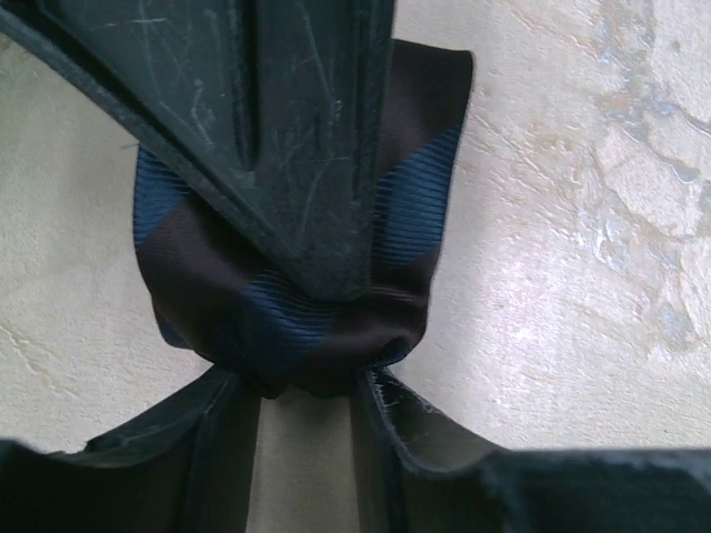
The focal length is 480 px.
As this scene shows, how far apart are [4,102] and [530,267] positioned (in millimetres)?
196

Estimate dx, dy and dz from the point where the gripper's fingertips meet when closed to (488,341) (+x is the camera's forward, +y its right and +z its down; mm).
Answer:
(10, 58, -1)

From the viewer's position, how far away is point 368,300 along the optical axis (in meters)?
0.110

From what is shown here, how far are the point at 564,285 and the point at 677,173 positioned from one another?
59 mm

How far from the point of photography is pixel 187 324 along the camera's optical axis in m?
0.106

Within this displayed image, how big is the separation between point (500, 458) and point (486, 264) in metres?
0.134

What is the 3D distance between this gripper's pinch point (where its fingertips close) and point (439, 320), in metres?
0.044

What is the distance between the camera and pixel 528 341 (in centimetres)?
15.8

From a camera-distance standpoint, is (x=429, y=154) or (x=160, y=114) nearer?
(x=160, y=114)

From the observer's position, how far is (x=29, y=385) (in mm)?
147

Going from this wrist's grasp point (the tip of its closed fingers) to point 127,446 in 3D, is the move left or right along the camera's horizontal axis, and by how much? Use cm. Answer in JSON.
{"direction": "left", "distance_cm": 1.7}

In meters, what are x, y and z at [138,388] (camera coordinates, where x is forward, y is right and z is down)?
(0.149, -0.069, 0.039)

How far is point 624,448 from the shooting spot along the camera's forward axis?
0.500 ft

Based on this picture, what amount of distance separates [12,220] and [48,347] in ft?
0.154

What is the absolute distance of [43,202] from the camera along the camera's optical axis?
0.160 metres

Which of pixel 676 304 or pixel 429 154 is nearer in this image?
pixel 429 154

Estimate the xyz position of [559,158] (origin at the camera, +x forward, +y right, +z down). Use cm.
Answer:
(17.2, 7.1, -3.8)

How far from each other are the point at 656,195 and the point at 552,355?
2.69 inches

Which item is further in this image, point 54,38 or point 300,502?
point 300,502

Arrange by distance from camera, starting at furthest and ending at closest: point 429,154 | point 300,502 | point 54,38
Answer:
point 300,502 > point 429,154 > point 54,38

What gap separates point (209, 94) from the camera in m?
0.078

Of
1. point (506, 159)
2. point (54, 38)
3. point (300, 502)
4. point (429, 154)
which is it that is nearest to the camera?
point (54, 38)

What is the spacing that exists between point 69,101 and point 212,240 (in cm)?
11.5

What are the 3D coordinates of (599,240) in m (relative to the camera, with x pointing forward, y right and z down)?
(0.166, 0.082, -0.009)

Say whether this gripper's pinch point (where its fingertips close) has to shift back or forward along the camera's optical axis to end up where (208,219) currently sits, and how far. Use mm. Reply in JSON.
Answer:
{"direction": "back", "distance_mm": 49}

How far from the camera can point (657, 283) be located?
16.4 centimetres

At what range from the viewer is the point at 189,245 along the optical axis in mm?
99
